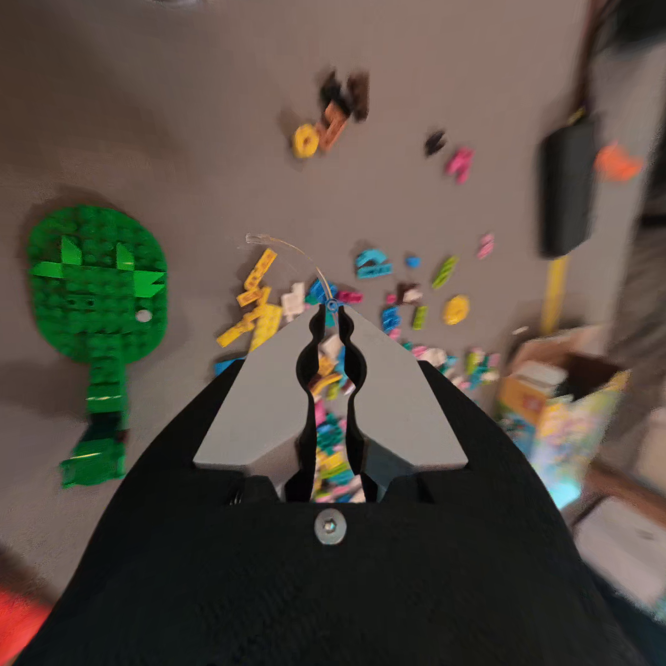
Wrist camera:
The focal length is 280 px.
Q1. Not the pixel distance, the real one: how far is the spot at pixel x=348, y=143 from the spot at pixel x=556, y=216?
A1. 25cm

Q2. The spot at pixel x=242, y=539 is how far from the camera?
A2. 5cm

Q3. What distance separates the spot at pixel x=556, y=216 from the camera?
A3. 30cm

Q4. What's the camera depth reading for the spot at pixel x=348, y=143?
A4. 21cm

